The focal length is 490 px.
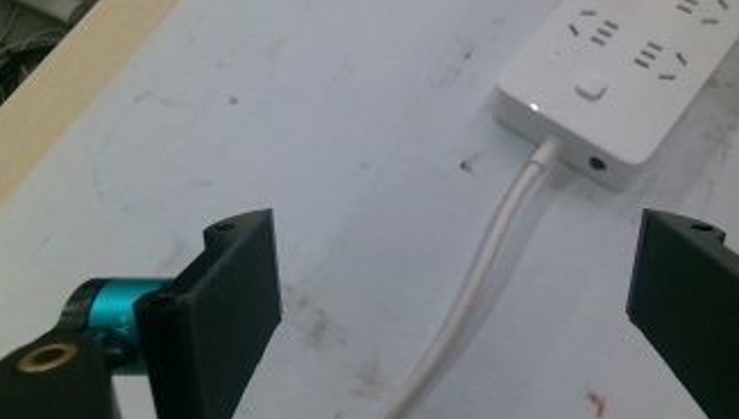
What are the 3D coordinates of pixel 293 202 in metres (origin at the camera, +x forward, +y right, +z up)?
(0.285, -0.042, 0.003)

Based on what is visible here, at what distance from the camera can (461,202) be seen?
264 mm

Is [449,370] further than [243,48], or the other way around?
[243,48]

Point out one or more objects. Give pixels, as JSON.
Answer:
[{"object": "cord", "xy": [463, 302]}]

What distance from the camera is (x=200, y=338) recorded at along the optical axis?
0.076 m

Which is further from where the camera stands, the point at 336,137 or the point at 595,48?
the point at 336,137

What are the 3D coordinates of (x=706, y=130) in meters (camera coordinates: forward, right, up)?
(0.251, 0.181, 0.043)

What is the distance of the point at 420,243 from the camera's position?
0.260m

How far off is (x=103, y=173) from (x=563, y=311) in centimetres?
28.4

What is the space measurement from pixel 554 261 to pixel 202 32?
27.7 centimetres

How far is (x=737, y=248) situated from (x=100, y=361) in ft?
0.875

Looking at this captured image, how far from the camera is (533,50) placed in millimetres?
257

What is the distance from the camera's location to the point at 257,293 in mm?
98

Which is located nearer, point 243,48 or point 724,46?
point 724,46

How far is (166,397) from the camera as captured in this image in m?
0.076

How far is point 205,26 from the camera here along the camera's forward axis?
0.354 metres

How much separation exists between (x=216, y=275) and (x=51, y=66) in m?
0.401

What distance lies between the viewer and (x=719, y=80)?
26.0cm
